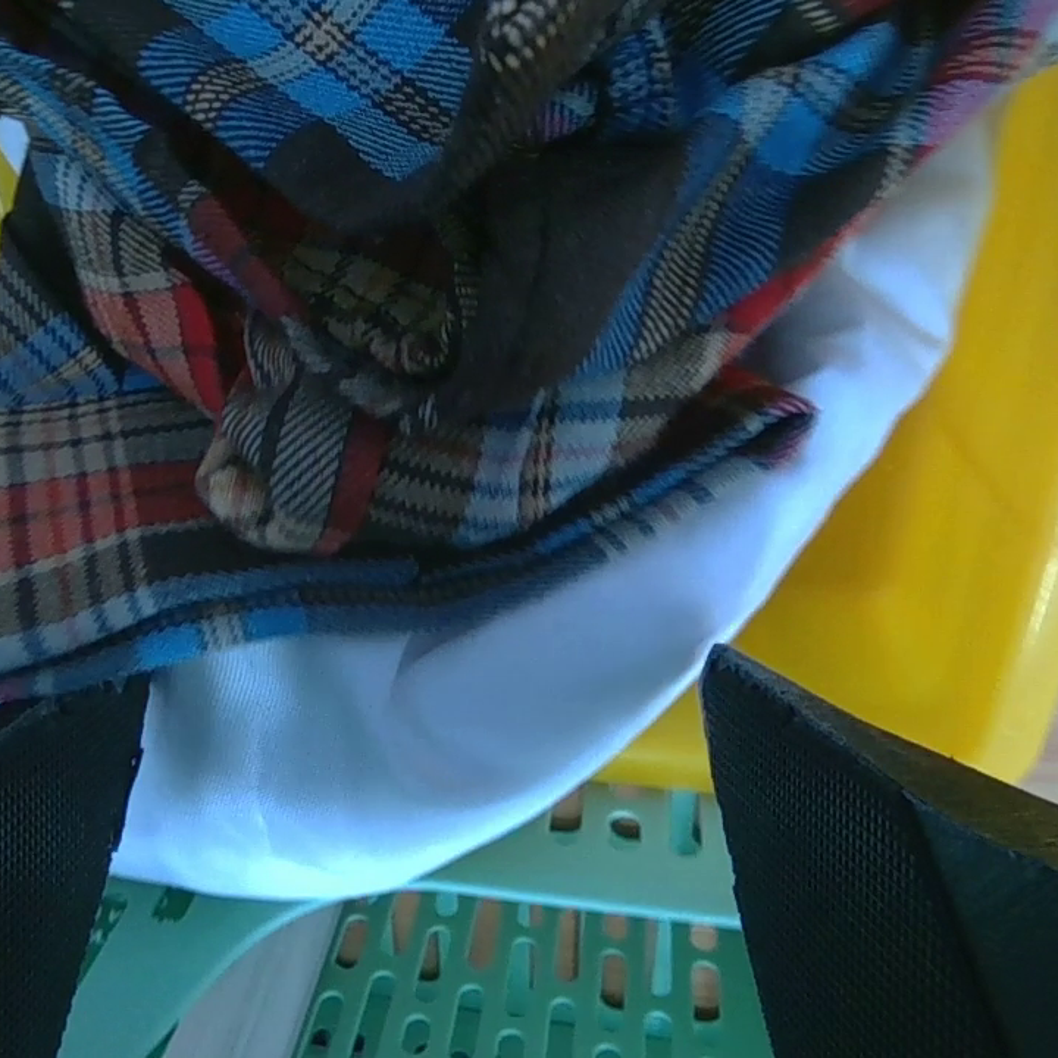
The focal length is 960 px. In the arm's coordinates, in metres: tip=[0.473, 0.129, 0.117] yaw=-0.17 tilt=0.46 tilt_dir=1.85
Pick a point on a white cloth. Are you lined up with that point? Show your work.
White cloth: pixel (350, 751)
Spot straight below the gripper: (421, 659)
Offset right in the picture ≈ -0.003 m
Offset up in the picture ≈ 0.002 m
Picture right, in the arm's axes = (cos(yaw), sin(yaw)) = (cos(-0.17), sin(-0.17)) = (0.986, -0.169)
Picture up, in the arm's axes = (-sin(yaw), cos(yaw)) = (0.169, 0.986)
Move = offset right × picture right + offset up × picture up = -0.003 × (0.986, -0.169) + 0.002 × (0.169, 0.986) = (-0.003, 0.002) m
Target = tip + move = (0.473, 0.129) + (-0.003, 0.002) = (0.470, 0.131) m
Distance to move = √((-0.003)² + 0.002²) = 0.004 m
Lined up (within 0.02 m)? 0.004 < 0.02, so yes
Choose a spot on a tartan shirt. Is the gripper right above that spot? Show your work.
Tartan shirt: pixel (363, 288)
Spot straight below the gripper: (421, 659)
Offset right in the picture ≈ -0.002 m
Offset up in the picture ≈ 0.063 m
Picture right, in the arm's axes = (cos(yaw), sin(yaw)) = (cos(-0.17), sin(-0.17)) = (0.986, -0.169)
Picture up, in the arm's axes = (-sin(yaw), cos(yaw)) = (0.169, 0.986)
Move = offset right × picture right + offset up × picture up = -0.002 × (0.986, -0.169) + 0.063 × (0.169, 0.986) = (0.009, 0.062) m
Target = tip + move = (0.473, 0.129) + (0.009, 0.062) = (0.482, 0.191) m
Distance to move = √(0.009² + 0.062²) = 0.063 m
Lined up (within 0.02 m)? 0.063 ≥ 0.02, so no
